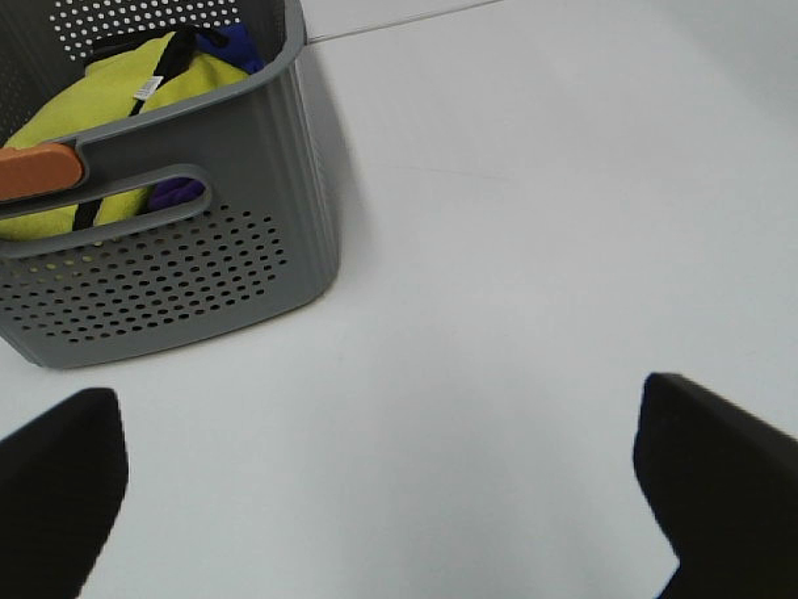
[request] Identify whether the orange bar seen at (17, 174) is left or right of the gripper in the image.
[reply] left
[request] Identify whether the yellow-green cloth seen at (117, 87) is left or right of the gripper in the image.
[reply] left
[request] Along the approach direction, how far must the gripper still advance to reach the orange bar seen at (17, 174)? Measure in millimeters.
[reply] around 170 millimeters
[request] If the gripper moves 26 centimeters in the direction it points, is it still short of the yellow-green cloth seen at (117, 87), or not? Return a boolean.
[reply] true
